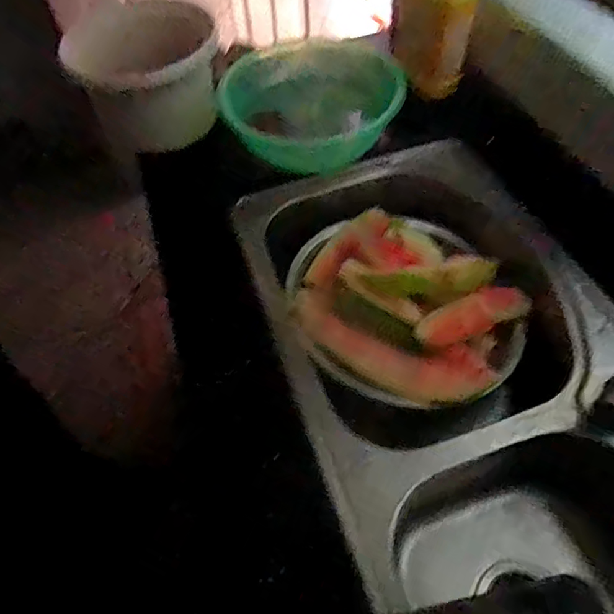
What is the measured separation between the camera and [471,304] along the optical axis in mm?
687

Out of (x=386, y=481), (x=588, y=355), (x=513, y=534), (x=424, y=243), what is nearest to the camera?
(x=386, y=481)

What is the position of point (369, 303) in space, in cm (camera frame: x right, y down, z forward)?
(8.8, -0.5, 67.9)

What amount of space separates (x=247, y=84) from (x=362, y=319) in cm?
44.8

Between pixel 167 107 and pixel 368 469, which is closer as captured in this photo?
pixel 368 469

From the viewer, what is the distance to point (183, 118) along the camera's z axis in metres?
0.834

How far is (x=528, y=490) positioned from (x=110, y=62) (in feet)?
3.084

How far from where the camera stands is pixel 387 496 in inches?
20.89

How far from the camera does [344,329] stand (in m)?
0.675

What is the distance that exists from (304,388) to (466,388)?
0.212 meters

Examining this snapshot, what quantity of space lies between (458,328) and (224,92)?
1.734ft

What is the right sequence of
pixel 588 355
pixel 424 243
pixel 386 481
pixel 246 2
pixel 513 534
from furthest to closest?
pixel 246 2 > pixel 424 243 > pixel 513 534 > pixel 588 355 > pixel 386 481

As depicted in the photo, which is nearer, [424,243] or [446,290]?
[446,290]

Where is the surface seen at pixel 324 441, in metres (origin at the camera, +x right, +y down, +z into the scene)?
(0.020, 0.159, 0.569)

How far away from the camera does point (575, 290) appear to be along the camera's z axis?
0.659 m

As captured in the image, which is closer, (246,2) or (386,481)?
(386,481)

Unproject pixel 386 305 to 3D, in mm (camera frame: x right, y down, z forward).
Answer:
(113, -2, 681)

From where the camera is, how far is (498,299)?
69.2cm

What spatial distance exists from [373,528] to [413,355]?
0.779 ft

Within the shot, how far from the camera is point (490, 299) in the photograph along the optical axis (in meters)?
0.693

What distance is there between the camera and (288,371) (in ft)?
1.964

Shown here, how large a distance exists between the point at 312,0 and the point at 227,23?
420 millimetres

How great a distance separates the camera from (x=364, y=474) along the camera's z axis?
0.549 m
